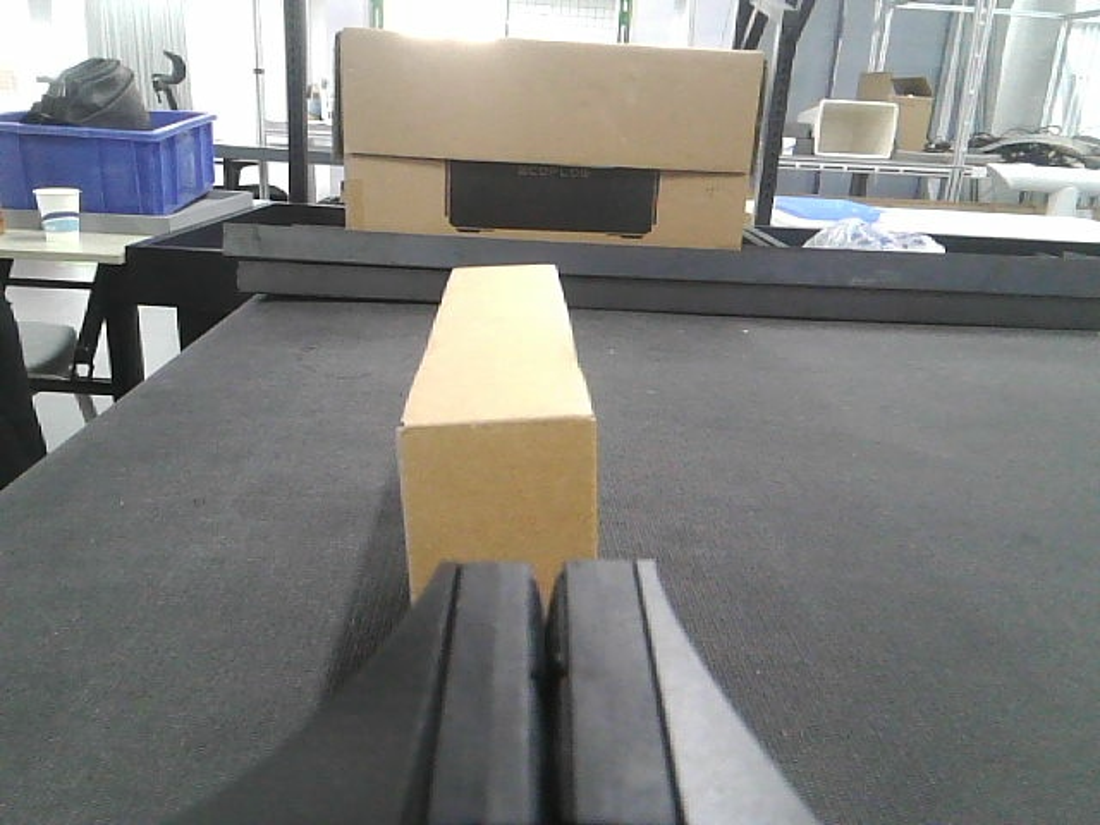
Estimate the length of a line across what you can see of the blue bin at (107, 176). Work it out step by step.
Physical size: about 14.5 cm
Endpoints: (107, 129), (107, 212)
Apparent size = 212 - 129 = 83 px
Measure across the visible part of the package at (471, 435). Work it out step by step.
Physical size: about 5.4 cm
Endpoints: (397, 438), (595, 432)
Apparent size = sqrt((595 - 397)^2 + (438 - 432)^2) = 198 px
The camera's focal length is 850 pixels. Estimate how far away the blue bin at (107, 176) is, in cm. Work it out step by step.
Depth = focal length * physical size / apparent size = 850 * 14.5 / 83 = 148.5 cm
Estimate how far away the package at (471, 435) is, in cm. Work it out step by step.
Depth = focal length * physical size / apparent size = 850 * 5.4 / 198 = 23.2 cm
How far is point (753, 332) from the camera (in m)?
0.935
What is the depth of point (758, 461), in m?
0.602
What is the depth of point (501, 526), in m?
0.238
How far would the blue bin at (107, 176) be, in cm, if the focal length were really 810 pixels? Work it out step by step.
Depth = focal length * physical size / apparent size = 810 * 14.5 / 83 = 141.5 cm
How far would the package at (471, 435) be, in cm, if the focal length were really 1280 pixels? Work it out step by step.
Depth = focal length * physical size / apparent size = 1280 * 5.4 / 198 = 34.9 cm
